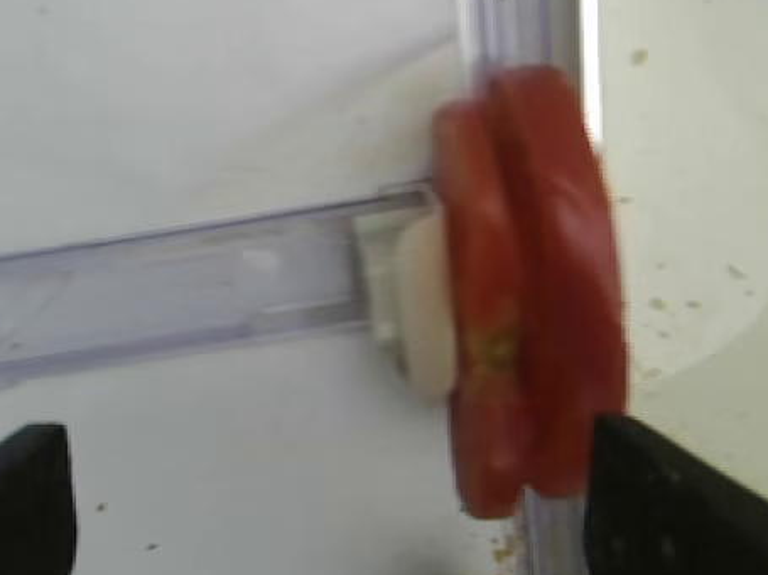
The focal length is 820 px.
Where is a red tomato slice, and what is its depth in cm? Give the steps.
Position in the image: (573, 353)
Opposite edges: (526, 284), (618, 274)
Size in the image = √((618 − 526)² + (284 − 274)²) = 93 px
Physical size ≈ 1.7 cm
Distance = focal length × physical size ÷ size in the image = 820 × 1.7 ÷ 93 = 15.0 cm
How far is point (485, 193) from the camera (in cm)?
15.8
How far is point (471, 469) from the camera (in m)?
0.178
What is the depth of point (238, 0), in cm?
20.1
